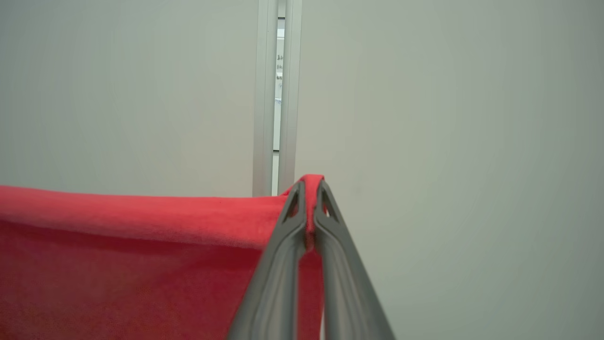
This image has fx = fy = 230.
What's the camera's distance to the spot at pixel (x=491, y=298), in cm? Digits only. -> 45.9
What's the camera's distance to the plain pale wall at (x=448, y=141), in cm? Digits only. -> 47.7
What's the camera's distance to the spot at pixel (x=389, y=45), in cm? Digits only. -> 48.4
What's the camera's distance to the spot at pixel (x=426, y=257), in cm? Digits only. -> 46.7
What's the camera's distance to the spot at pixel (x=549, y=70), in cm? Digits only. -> 46.9
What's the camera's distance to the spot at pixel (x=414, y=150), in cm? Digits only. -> 48.0
